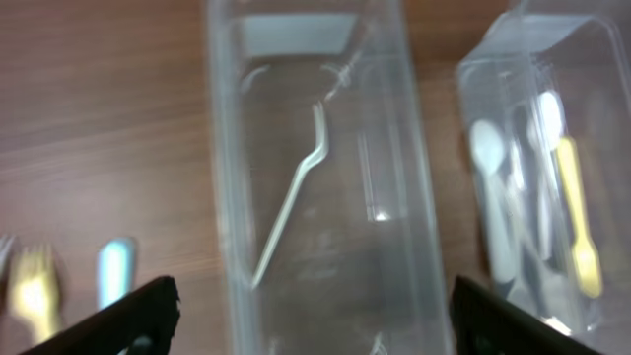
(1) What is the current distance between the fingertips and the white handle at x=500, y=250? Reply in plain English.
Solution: Something like 28.0 cm.
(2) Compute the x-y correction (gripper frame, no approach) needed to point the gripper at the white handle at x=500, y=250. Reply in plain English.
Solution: You'd move 17.9 cm right and 12.6 cm down.
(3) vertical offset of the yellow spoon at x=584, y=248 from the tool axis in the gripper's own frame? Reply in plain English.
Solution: Shift 12.6 cm down.
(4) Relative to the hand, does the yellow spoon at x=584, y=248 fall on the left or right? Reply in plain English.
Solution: I'm going with right.
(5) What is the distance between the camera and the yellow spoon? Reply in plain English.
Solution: Looks like 31.1 cm.
